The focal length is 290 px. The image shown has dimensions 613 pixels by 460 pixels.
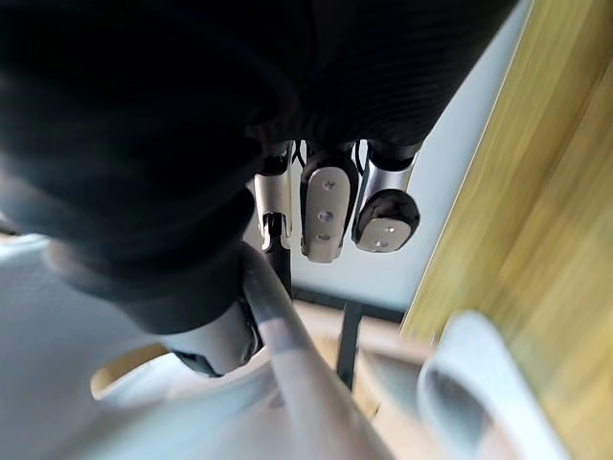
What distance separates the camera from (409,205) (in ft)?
0.359

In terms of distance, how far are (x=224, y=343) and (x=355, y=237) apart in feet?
0.223

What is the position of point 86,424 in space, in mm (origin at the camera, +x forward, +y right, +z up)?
(118, -89, -76)

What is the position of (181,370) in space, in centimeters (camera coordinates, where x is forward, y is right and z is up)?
(12.7, -5.2, -5.7)

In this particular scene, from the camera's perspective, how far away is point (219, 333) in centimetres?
8.2

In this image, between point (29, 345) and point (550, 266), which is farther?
point (550, 266)

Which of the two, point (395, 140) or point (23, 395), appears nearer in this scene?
point (395, 140)

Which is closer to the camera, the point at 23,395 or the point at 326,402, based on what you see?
the point at 326,402

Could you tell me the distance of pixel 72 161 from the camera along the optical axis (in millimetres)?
40

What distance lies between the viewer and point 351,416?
69 millimetres

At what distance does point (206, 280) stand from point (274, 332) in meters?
0.026

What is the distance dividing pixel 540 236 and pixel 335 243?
225 millimetres

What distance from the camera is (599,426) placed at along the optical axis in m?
0.170

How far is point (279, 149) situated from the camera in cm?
9.5

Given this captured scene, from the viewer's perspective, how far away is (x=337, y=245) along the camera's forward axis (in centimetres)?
13.1

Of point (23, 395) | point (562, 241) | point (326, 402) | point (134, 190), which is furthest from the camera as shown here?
point (562, 241)

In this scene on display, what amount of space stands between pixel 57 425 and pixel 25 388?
0.067 feet

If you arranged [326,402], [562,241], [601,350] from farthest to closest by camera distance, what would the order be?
[562,241] → [601,350] → [326,402]

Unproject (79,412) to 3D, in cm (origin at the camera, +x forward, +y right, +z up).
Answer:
(11.9, -9.2, -7.2)

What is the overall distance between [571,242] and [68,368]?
316 millimetres

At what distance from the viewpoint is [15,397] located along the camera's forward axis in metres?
0.106

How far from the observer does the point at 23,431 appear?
0.106m

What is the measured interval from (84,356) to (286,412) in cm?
9.2
